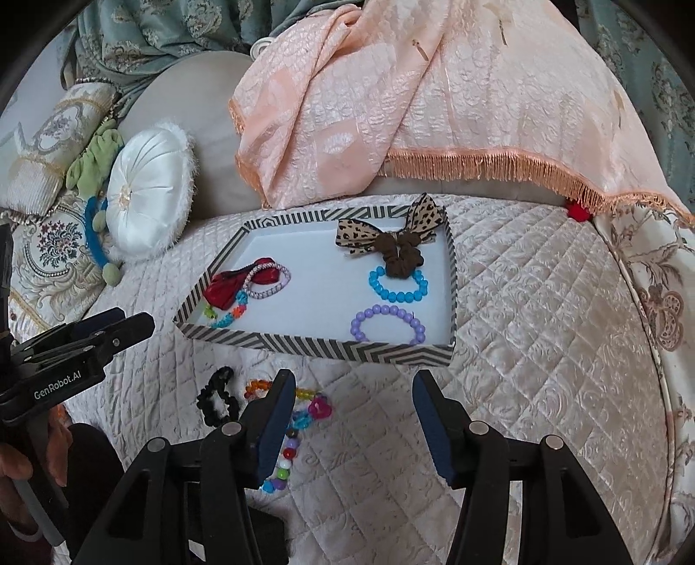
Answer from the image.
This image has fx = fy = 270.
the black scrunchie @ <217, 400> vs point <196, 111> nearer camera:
The black scrunchie @ <217, 400>
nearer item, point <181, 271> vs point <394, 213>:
Point <394, 213>
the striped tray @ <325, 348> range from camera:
239 millimeters
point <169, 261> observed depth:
504 millimeters
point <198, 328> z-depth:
280 millimeters
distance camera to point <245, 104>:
425 millimeters
